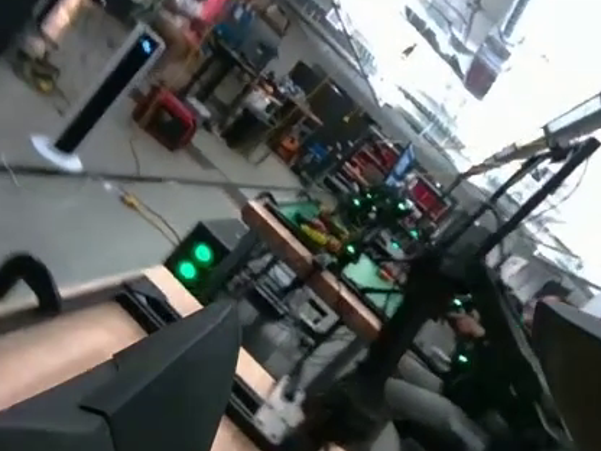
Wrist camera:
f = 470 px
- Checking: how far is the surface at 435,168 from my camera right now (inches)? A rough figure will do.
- Approximately 185 in.
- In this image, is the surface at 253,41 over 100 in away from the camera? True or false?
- True
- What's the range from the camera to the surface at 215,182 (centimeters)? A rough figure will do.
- Roughly 470 cm.
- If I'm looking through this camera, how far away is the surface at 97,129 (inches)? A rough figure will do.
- It's 142 in away.
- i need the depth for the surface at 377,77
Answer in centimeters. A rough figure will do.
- Approximately 482 cm.
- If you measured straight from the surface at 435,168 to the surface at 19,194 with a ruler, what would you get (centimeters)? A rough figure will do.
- Around 360 cm, point to point.
